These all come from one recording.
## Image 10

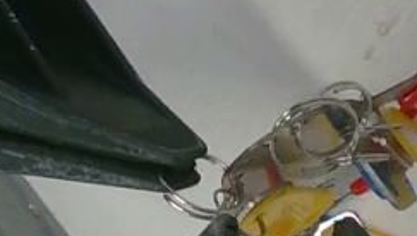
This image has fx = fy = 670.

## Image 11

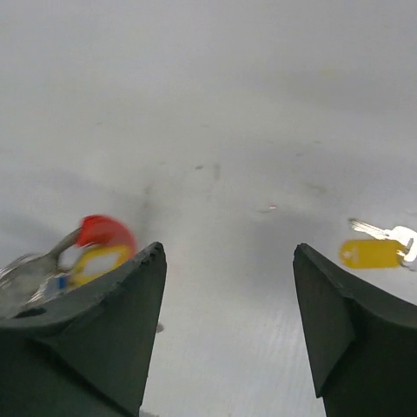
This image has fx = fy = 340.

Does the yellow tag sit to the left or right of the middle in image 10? right
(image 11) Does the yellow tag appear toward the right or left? right
